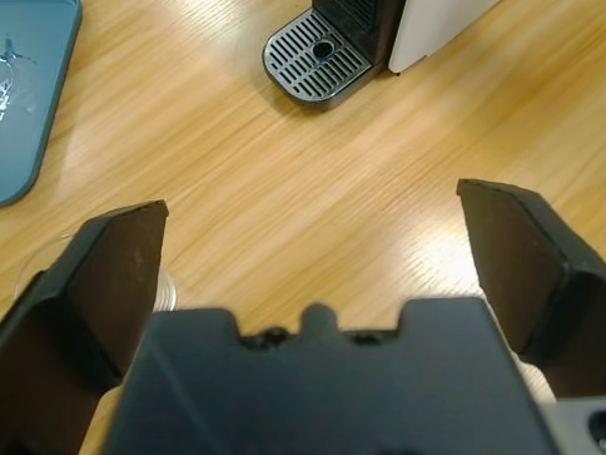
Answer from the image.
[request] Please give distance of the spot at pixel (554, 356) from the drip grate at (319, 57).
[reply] 31.4 centimeters
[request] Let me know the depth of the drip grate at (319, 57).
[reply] 33.5 centimeters
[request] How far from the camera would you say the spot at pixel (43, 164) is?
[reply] 33.9 centimeters
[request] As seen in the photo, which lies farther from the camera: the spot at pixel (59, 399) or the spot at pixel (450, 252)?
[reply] the spot at pixel (450, 252)
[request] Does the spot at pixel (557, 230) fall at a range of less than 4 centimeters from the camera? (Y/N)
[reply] N
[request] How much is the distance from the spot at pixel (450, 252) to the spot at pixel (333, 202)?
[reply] 10.8 centimeters
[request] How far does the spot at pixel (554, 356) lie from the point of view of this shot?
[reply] 8.2 centimeters
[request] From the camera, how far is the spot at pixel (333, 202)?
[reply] 32.6 centimeters
